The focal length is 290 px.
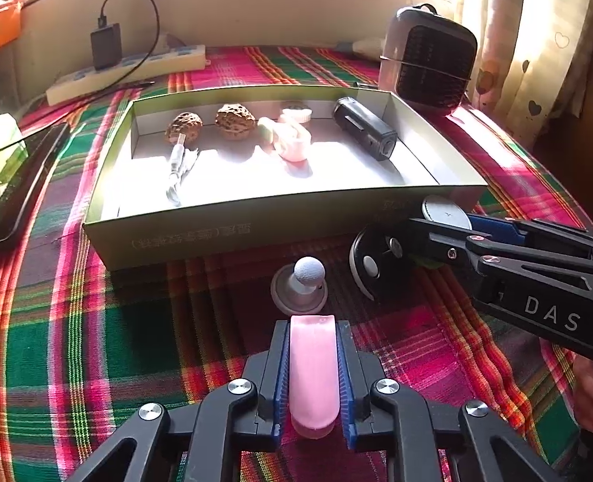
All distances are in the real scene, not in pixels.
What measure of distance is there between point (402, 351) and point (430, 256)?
48 mm

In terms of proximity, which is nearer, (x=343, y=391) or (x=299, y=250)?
(x=343, y=391)

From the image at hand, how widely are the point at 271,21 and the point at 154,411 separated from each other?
1.945 ft

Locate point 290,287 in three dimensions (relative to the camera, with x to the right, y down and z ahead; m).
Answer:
(-0.003, 0.020, 0.124)

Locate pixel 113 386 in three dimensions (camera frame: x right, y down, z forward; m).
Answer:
(-0.082, 0.063, 0.099)

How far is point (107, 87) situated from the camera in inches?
12.06

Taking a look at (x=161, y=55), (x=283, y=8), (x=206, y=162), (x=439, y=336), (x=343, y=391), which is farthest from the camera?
(x=283, y=8)

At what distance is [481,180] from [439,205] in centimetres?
5.6

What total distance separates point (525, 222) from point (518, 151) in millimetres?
306

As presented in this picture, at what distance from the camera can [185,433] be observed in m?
0.062

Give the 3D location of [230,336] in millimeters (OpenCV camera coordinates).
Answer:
(-30, 42, 124)

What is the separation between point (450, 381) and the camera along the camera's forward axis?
4.59 inches

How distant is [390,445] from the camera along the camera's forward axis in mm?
59

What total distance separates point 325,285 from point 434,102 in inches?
11.86

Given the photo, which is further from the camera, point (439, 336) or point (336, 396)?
point (439, 336)

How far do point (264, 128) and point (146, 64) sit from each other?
26.5 centimetres

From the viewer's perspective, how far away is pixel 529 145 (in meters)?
0.700

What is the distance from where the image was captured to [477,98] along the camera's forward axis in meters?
0.423

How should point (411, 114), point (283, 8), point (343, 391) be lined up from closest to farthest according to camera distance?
point (343, 391), point (411, 114), point (283, 8)

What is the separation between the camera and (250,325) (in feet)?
0.421

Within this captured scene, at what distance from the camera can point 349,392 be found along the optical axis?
0.075 meters

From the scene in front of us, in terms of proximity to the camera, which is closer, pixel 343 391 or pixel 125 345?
pixel 343 391

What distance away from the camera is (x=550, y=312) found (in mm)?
62
